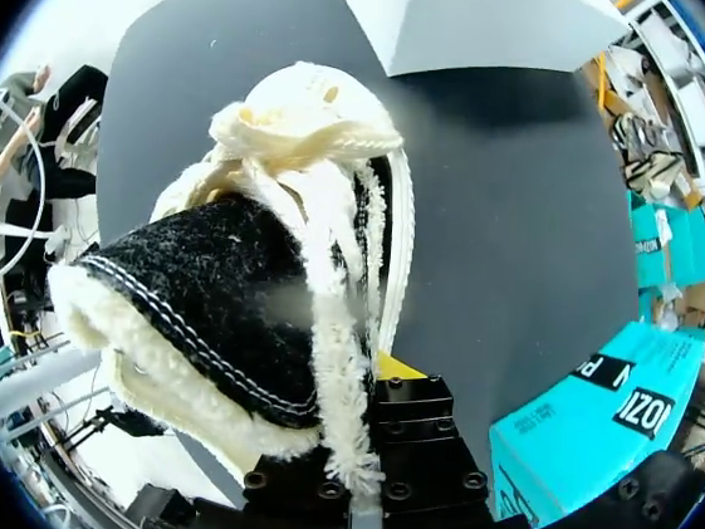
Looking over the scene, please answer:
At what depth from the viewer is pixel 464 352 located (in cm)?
22.2

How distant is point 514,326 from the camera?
22.0cm

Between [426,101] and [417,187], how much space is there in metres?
0.088

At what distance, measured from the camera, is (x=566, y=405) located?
18.5cm

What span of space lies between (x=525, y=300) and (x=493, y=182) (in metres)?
0.119

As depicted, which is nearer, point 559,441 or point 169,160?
point 559,441

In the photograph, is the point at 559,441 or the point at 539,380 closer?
the point at 559,441

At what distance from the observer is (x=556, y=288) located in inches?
8.57

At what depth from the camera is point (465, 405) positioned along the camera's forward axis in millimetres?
226

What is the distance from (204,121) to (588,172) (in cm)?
43.2

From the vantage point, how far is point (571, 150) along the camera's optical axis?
207 mm

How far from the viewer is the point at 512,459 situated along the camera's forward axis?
174mm

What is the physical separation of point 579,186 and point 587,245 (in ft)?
0.227

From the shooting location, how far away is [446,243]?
21.5cm

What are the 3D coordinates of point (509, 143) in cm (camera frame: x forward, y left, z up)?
(20.8, -15.3, 11.9)

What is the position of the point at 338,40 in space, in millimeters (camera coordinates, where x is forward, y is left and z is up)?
(200, 19, 228)

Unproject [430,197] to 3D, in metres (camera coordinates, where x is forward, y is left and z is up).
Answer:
(0.212, -0.065, 0.056)

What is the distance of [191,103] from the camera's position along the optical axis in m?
0.204

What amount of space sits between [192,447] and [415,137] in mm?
432

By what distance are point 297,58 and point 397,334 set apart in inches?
11.10
